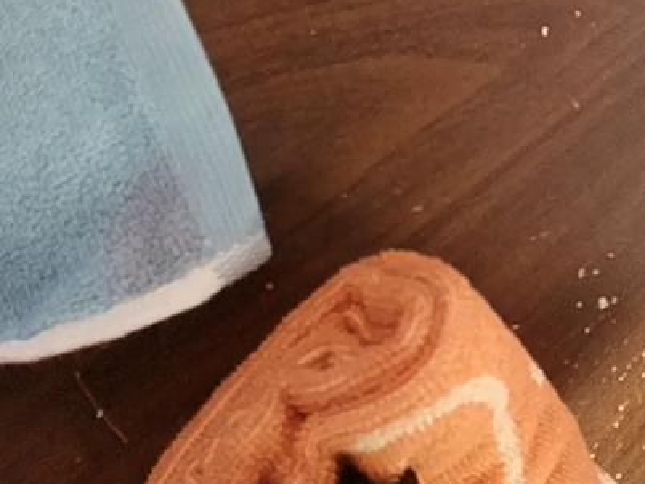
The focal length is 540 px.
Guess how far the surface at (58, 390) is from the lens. 3.9 inches
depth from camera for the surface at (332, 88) 4.9 inches
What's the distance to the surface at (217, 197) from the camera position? 4.1 inches
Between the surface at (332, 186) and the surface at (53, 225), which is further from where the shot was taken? the surface at (332, 186)
